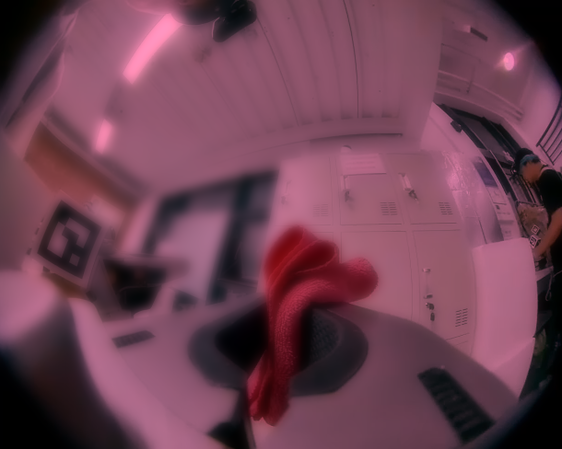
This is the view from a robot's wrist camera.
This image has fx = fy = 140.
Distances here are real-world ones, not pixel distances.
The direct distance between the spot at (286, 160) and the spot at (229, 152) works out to 1.51 m.
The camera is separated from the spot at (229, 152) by 1.88 m.
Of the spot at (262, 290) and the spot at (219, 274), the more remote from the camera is the spot at (219, 274).
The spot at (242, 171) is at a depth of 2.00 m.
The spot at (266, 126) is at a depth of 1.60 m.
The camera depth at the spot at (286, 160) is 0.81 m.
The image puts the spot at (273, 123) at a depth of 1.53 m.
